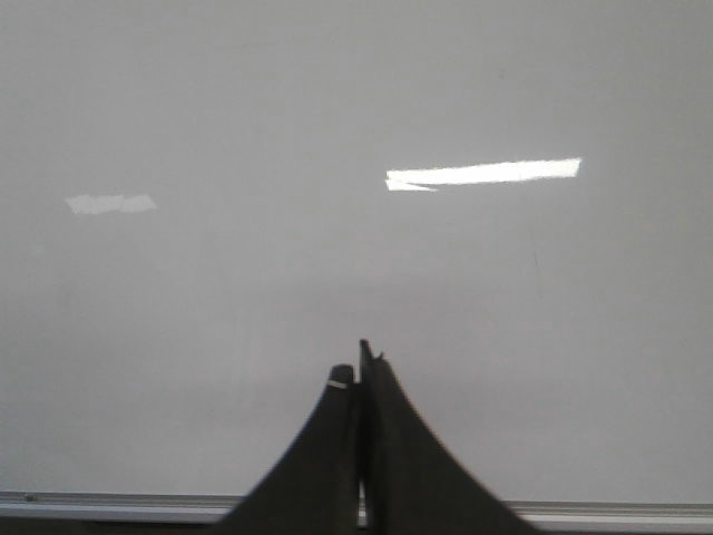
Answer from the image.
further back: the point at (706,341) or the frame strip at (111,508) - the frame strip at (111,508)
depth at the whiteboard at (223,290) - 0.37 m
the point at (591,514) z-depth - 0.35 m
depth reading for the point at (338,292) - 0.36 m
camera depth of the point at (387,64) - 0.34 m
